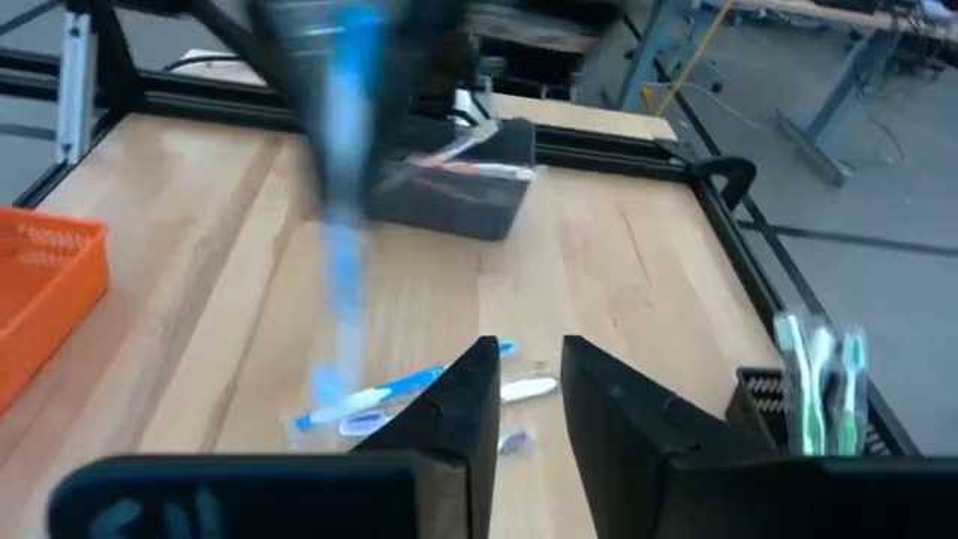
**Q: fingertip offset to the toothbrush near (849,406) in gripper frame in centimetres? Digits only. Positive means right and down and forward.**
+28.0, +17.6, +22.1

